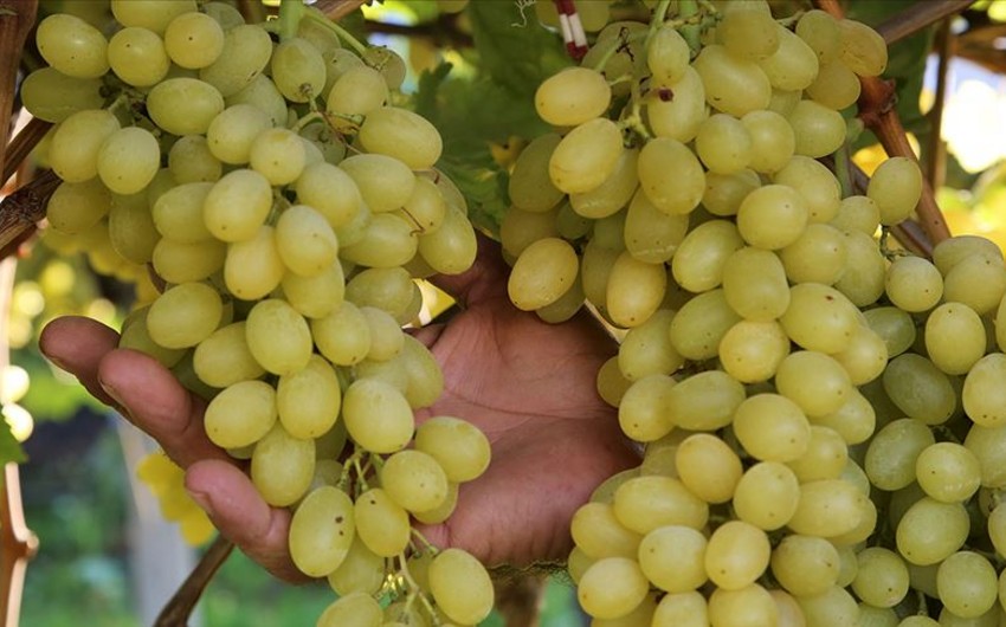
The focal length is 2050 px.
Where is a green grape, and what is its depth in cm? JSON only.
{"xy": [657, 504], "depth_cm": 53.8}
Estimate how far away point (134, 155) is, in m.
0.548
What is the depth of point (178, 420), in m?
0.558
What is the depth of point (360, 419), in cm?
54.1
